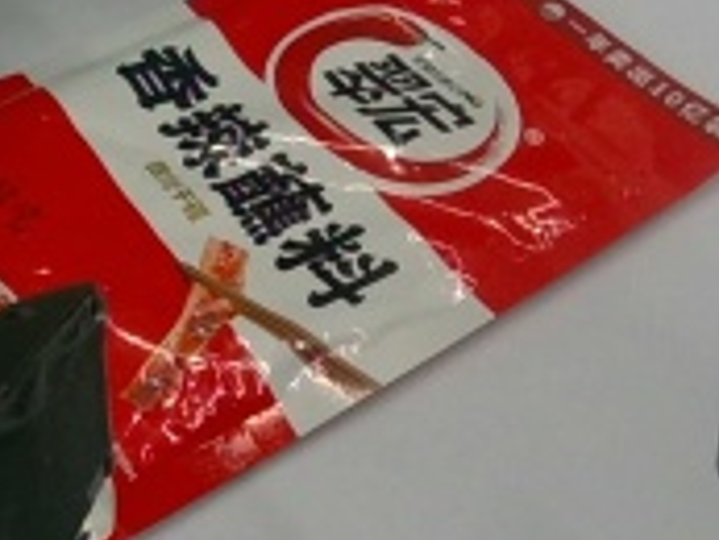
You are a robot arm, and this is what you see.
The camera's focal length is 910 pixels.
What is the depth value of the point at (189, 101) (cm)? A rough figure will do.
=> The point at (189, 101) sits about 27 cm away.
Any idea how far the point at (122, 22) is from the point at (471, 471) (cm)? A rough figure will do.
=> Close to 19 cm.
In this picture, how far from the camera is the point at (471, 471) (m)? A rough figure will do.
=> Depth: 0.21 m.
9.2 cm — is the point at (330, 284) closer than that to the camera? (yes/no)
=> no
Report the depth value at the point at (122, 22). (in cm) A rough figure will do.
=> Its depth is about 30 cm.
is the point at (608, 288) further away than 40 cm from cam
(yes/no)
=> no
